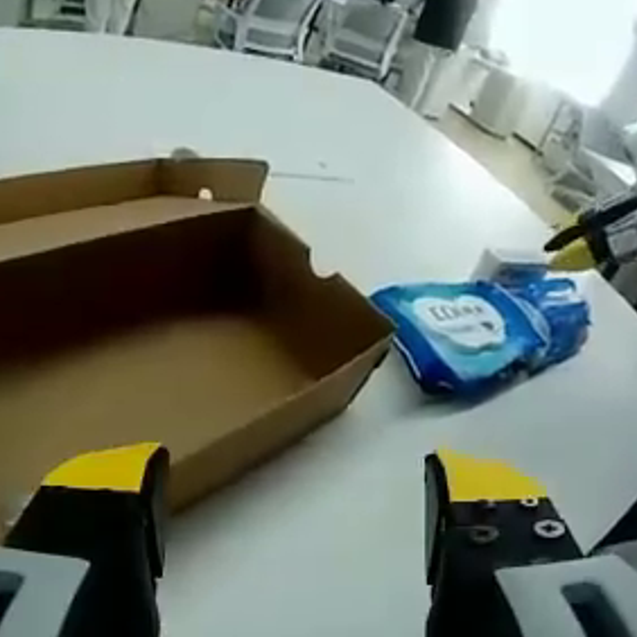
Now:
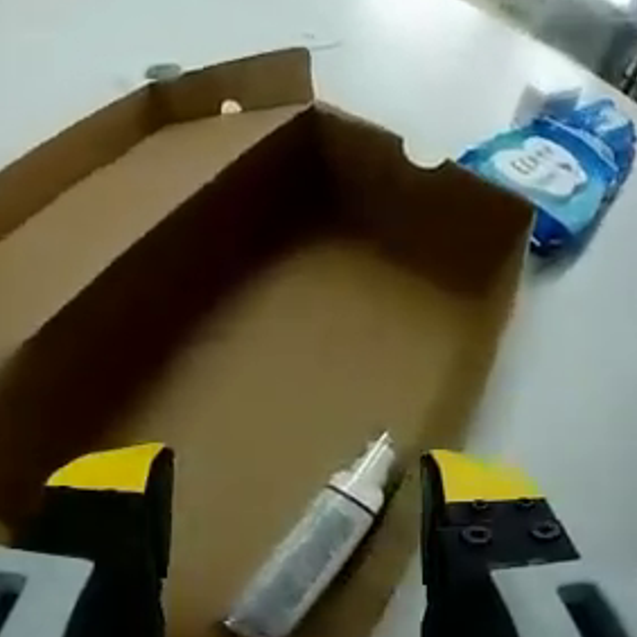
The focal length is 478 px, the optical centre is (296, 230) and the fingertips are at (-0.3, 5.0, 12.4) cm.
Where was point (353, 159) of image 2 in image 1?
[271, 257]
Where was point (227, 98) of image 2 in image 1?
[205, 186]
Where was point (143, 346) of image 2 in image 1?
[65, 327]
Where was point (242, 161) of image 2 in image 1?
[181, 225]
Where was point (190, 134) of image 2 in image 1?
[168, 202]
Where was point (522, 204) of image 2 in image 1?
[387, 324]
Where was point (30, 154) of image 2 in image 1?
[54, 173]
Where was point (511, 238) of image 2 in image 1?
[361, 349]
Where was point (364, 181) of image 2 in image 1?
[274, 277]
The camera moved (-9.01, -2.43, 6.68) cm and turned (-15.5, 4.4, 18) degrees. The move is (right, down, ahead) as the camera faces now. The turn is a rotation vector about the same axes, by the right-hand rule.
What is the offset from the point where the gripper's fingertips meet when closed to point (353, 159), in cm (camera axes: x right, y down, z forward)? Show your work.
Same point in image 1: (271, 257)
Lens distortion: small
With the camera's turn undone = (271, 257) rotated by (15.5, -4.4, -18) degrees = (223, 141)
Shift in x = 223 - 353 = -130 px
Pixels from centre = 223 - 296 = -73 px
Depth = (focal length × move right - pixels from centre × move ahead) / shift = (478 × (-9.01) - (-73) × 6.68) / (-130) = (-4306.78 - (-487.64)) / (-130) = -3819.14 / (-130) = 29.4 cm
Right of the camera = (x - centre x) × depth / focal length = (353 - 296) × 29.4 / 478 = 3.5 cm
Down from the camera = (y - centre y) × depth / focal length = (159 - 230) × 29.4 / 478 = -4.4 cm
Offset = (right, down, depth) - fingertips = (3.5, -4.4, 29.4) - (-0.3, 5.0, 12.4) = (3.8, -9.4, 17.0) cm
Between the fingers? no
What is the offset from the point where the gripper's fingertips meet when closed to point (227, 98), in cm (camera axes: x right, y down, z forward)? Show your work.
Same point in image 1: (205, 186)
Lens distortion: small
With the camera's turn undone = (205, 186) rotated by (15.5, -4.4, -18) degrees = (129, 89)
Shift in x = 129 - 227 = -98 px
Pixels from centre = 129 - 296 = -167 px
Depth = (focal length × move right - pixels from centre × move ahead) / shift = (478 × (-9.01) - (-167) × 6.68) / (-98) = (-4306.78 - (-1115.56)) / (-98) = -3191.22 / (-98) = 32.6 cm
Right of the camera ≈ -4.9 cm
Down from the camera ≈ -9.3 cm
Offset = (right, down, depth) - fingertips = (-4.9, -9.3, 32.6) - (-0.3, 5.0, 12.4) = (-4.6, -14.3, 20.2) cm
Between the fingers? no
